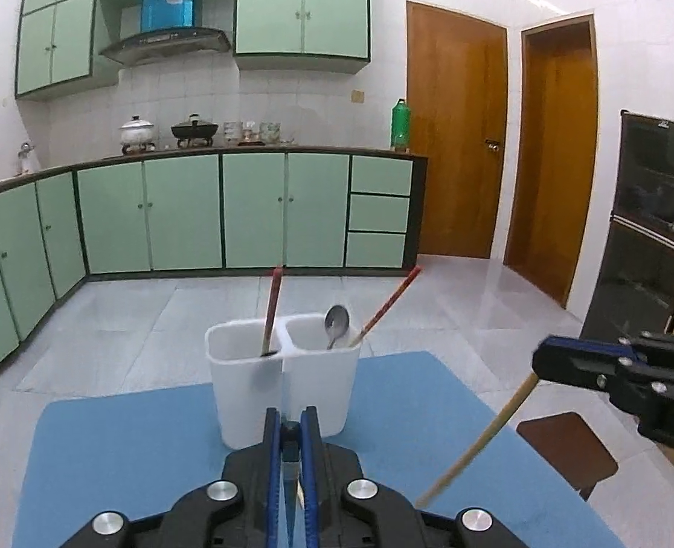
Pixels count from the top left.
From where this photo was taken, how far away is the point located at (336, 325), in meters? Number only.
0.39
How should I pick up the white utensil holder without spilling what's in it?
Keep it upright and lift gently
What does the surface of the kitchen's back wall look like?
It is covered in pale tiles with visible grid lines between them.
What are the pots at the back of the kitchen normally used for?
They are normally used for cooking food on a stove.
